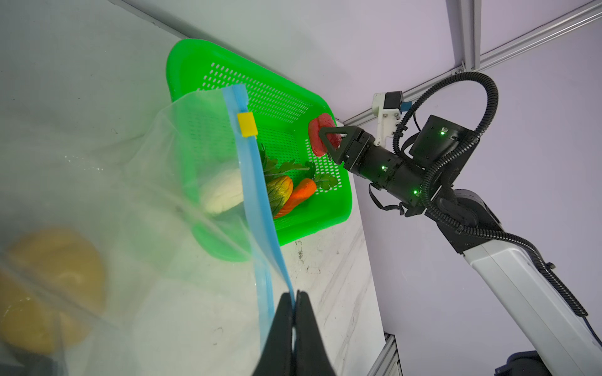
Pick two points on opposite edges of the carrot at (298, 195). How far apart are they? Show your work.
Physical span ~ 10.8 cm
Opposite edges: (279, 217), (313, 180)
Span in pixels = sqrt((313 - 279)**2 + (217 - 180)**2) = 50 px
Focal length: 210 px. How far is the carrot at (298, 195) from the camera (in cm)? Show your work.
Distance = focal length * physical span / span in pixels = 210 * 10.8 / 50 = 45.4 cm
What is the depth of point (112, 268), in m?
0.232
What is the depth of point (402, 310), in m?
0.709
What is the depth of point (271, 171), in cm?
41.9
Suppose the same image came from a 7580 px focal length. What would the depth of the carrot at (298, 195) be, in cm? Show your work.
Distance = focal length * physical span / span in pixels = 7580 * 10.8 / 50 = 1637.3 cm
